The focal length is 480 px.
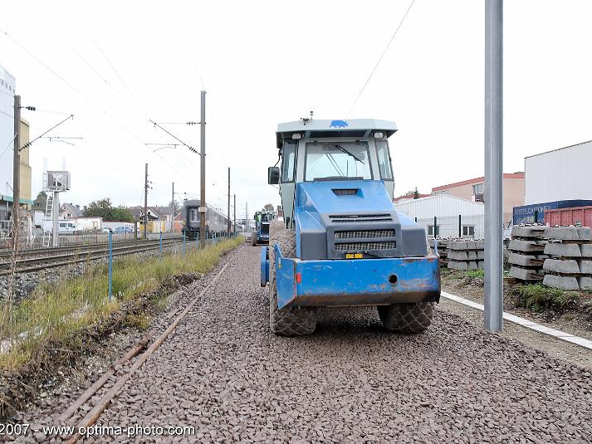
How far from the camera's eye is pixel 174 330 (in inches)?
289

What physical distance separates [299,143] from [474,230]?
20721 mm

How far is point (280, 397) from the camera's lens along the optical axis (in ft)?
14.4

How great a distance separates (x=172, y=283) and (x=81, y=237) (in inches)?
1019

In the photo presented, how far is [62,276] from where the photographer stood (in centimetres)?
930

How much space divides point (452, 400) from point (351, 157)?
3.83 metres

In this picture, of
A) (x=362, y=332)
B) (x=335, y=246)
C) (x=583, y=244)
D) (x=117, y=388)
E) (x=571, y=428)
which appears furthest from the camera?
(x=583, y=244)

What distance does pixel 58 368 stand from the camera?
5216 millimetres

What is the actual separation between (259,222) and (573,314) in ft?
111

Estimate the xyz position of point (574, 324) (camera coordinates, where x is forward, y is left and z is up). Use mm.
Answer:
(7618, -4483, -1654)

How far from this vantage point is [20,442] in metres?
3.58

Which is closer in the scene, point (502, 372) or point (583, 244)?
point (502, 372)

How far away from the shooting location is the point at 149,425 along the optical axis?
3858mm

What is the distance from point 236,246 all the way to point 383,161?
33.5m

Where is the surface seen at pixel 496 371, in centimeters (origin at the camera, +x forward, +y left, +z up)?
(517, -217, -162)

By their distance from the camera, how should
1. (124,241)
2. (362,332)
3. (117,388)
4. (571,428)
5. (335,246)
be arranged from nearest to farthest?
1. (571,428)
2. (117,388)
3. (335,246)
4. (362,332)
5. (124,241)

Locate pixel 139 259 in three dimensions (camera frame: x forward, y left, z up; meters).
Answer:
(15.23, 4.93, -1.18)

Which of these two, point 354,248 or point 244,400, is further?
point 354,248

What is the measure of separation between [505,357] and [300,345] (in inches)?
97.8

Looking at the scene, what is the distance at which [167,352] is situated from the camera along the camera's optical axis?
6046 mm

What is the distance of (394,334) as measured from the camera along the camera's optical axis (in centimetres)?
666

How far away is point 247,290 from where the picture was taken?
1184 centimetres

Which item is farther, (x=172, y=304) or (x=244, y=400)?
(x=172, y=304)
